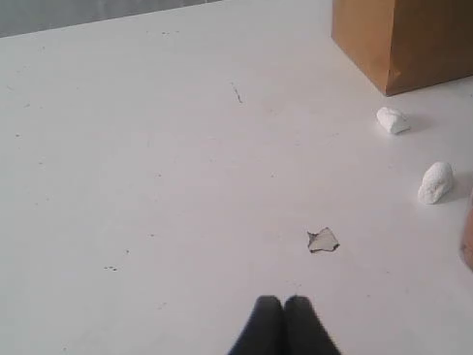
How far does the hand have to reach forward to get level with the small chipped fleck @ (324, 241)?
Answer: 18.9 centimetres
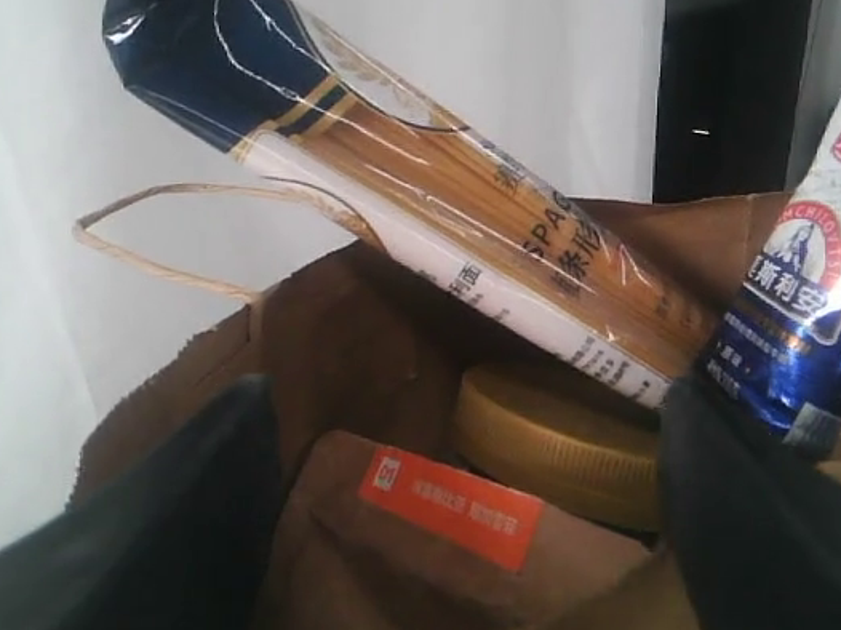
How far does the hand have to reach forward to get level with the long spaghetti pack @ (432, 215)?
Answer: 10.3 centimetres
